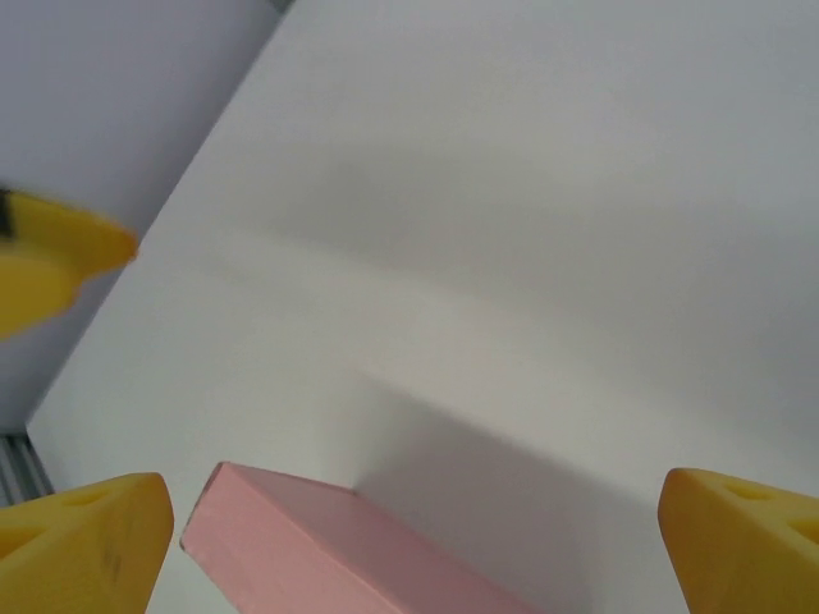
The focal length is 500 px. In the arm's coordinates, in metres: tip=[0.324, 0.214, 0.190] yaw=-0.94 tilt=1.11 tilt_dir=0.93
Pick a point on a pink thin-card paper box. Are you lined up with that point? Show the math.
Pink thin-card paper box: pixel (286, 543)
Spot straight below the gripper: (615, 567)
Error right in the image ≈ -0.100 m
Error up in the image ≈ 0.006 m
Image right, in the arm's axes = (cos(yaw), sin(yaw)) = (cos(-0.94), sin(-0.94)) = (0.590, -0.808)
Image up, in the arm's axes = (-sin(yaw), cos(yaw)) = (0.808, 0.590)
Move = error right × image right + error up × image up = -0.100 × (0.590, -0.808) + 0.006 × (0.808, 0.590) = (-0.054, 0.084) m
New position = tip + move = (0.324, 0.214) + (-0.054, 0.084) = (0.270, 0.298) m
Length of the move = √((-0.054)² + 0.084²) = 0.100 m
Lined up (within 0.02 m)? 0.100 ≥ 0.02, so no
